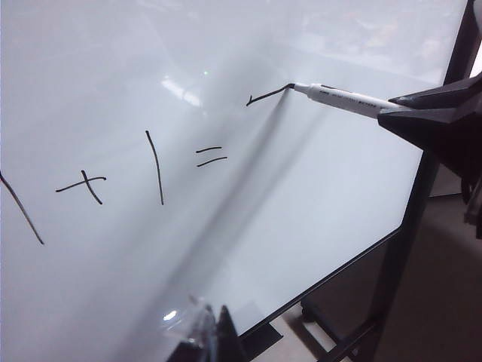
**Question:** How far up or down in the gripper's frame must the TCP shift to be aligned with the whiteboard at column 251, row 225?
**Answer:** 151mm down

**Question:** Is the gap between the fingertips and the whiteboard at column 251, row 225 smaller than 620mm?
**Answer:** yes

